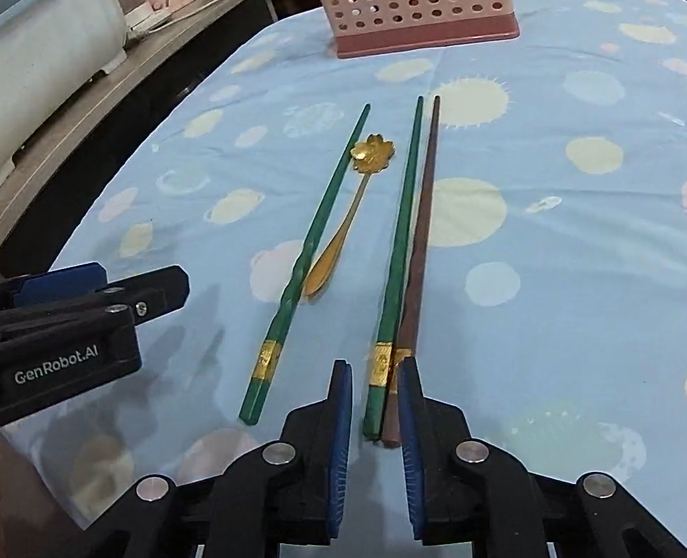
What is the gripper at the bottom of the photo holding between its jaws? Nothing, its jaws are open
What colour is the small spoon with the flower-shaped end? Gold
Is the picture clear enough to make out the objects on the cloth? Yes, the objects are clear enough to make out, though the image is a little soft.
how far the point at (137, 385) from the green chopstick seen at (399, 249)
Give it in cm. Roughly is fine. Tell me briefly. Between the point at (137, 385) and the green chopstick seen at (399, 249), the distance is 16 cm.
